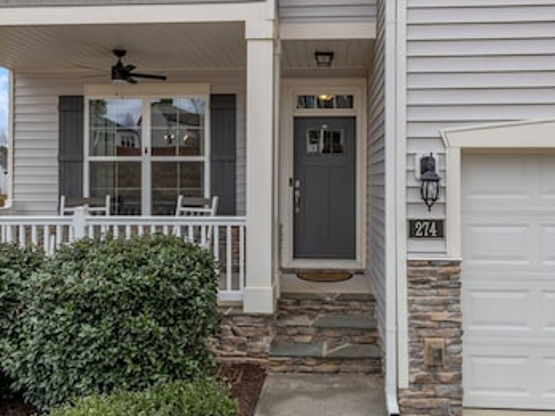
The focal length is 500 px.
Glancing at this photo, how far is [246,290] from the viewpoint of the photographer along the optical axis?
445cm

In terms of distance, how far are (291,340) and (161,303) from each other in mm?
1612

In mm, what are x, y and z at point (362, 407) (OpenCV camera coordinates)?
(639, 1473, 3758)

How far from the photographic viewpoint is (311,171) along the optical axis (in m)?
5.97

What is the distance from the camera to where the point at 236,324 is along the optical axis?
14.8 ft

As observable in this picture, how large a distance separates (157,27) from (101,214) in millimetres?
2769

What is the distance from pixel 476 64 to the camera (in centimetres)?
349

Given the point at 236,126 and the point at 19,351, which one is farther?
the point at 236,126

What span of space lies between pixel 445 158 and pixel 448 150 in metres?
0.06

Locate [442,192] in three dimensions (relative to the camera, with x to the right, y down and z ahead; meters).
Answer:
(1.20, -0.12, 3.55)

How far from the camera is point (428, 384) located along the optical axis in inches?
143

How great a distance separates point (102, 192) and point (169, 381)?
154 inches

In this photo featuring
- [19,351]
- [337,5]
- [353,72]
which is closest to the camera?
[19,351]

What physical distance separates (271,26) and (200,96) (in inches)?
89.7

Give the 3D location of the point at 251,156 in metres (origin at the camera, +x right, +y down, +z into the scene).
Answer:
(-0.23, -0.46, 4.41)

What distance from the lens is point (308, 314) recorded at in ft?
15.7

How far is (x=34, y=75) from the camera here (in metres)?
6.57

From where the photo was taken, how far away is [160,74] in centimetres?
644

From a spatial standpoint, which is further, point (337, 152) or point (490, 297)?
point (337, 152)

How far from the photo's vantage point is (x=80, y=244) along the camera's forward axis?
3.60 metres

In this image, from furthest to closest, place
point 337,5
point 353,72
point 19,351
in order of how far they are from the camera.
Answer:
point 353,72
point 337,5
point 19,351

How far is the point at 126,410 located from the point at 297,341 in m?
1.99

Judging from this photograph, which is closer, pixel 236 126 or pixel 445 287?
pixel 445 287
